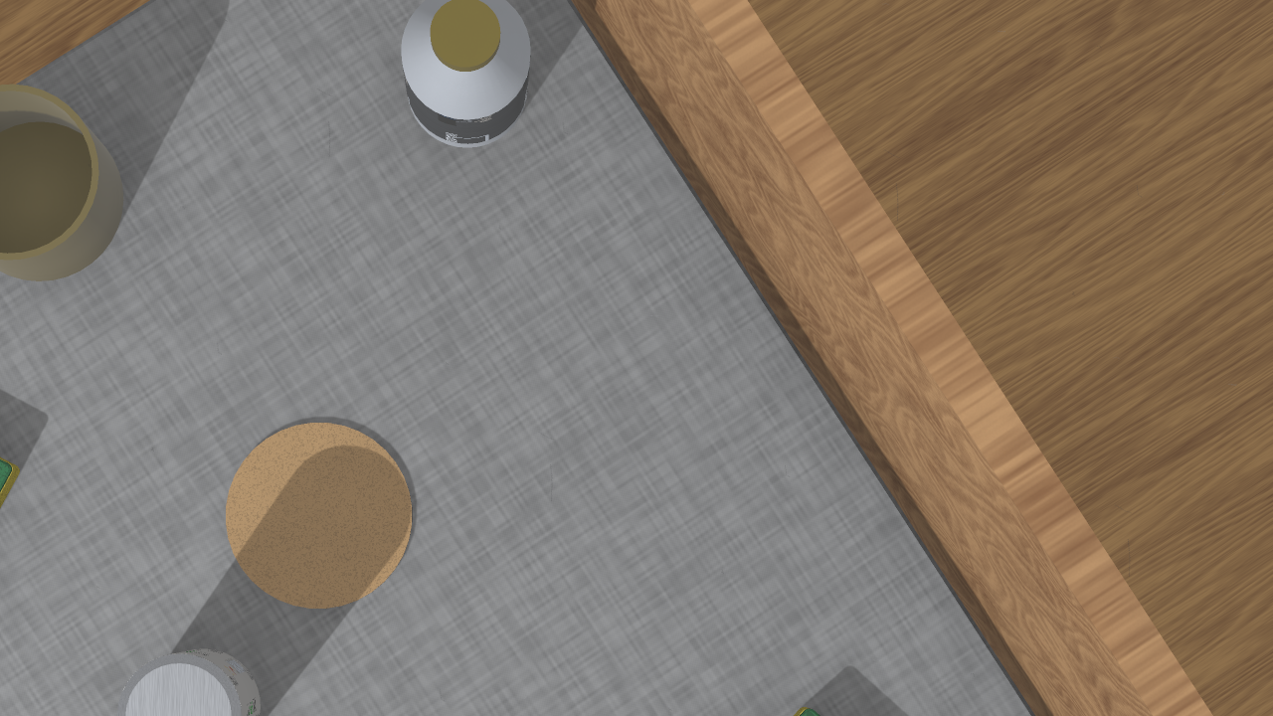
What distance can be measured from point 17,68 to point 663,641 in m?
0.878

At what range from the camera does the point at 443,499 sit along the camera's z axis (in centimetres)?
162.9

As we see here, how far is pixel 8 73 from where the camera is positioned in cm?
232.3

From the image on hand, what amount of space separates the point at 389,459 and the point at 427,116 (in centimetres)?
16.5

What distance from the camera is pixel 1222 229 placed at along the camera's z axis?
7.714ft

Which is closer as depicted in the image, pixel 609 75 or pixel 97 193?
pixel 97 193

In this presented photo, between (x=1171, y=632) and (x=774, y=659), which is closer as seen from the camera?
(x=774, y=659)

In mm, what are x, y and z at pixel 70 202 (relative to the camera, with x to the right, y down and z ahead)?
(-265, -73, 1627)

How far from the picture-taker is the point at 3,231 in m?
1.625

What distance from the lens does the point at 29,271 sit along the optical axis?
158.1 cm

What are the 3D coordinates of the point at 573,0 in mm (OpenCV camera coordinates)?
(-31, -176, 1715)

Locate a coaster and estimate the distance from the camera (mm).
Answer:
[318, 515], 1622 mm

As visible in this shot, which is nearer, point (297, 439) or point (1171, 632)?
point (297, 439)

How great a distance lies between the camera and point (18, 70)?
2323mm

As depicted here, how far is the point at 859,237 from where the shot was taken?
137.5 cm

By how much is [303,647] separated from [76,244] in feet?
0.721

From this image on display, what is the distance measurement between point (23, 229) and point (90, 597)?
17.5cm

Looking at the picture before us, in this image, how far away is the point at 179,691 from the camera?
1.485 meters
